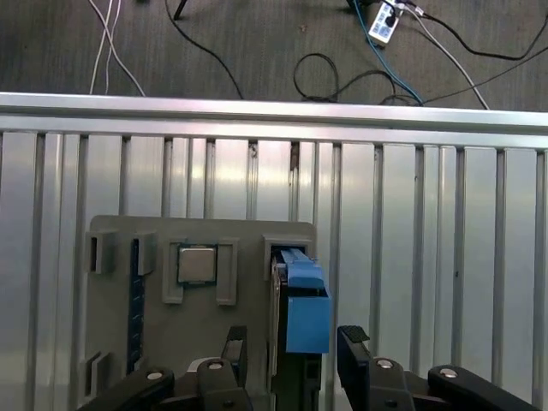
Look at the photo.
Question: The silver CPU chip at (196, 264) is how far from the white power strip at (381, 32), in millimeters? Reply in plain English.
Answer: Somewhere around 1177 millimeters.

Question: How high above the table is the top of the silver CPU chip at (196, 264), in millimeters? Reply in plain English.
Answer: It reaches 21 millimeters.

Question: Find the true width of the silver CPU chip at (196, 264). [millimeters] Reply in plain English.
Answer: My estimate is 32 millimeters.

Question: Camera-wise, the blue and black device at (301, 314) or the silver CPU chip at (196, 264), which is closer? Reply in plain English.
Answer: It looks like the blue and black device is nearer.

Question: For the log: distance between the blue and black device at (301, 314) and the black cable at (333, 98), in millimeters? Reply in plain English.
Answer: About 1130 millimeters, straight-line.

